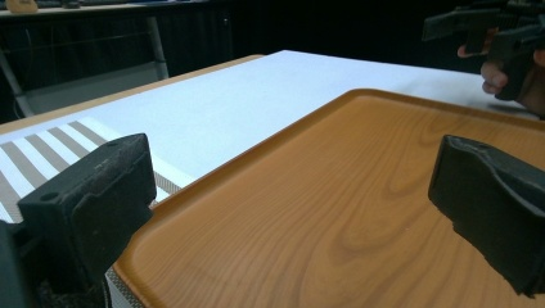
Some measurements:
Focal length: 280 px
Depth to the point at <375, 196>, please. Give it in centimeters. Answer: 21.5 centimeters.
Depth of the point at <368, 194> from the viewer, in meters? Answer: 0.218 meters.
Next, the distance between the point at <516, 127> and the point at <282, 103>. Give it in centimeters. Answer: 27.8 centimeters.
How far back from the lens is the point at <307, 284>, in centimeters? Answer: 15.2 centimeters.
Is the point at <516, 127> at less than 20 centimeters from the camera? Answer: No.
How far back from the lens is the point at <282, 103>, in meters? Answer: 0.401 meters.
